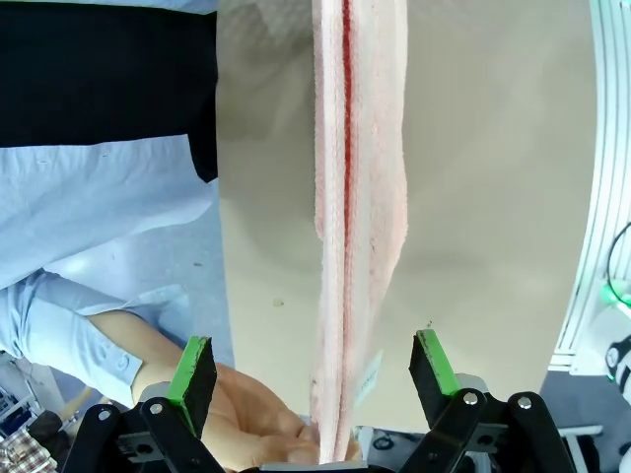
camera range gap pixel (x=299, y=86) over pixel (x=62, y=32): 0.22 m.
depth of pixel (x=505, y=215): 0.47 m.
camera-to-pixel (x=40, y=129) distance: 0.30 m.
